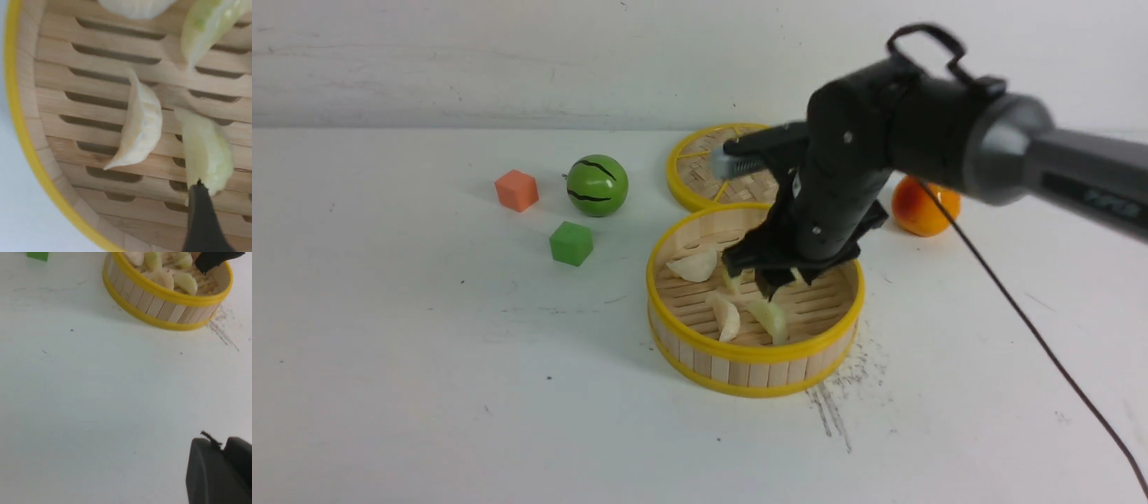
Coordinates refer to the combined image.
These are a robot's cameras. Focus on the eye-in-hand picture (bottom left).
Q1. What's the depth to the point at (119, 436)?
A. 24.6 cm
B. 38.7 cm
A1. B

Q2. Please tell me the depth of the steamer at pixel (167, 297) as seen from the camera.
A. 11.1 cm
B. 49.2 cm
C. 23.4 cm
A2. B

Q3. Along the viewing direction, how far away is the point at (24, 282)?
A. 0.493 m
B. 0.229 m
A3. A

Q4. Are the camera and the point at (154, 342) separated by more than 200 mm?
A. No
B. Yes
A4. B

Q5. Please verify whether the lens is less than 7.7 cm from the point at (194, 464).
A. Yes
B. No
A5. B

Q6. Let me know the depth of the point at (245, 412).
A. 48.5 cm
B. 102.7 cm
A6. A

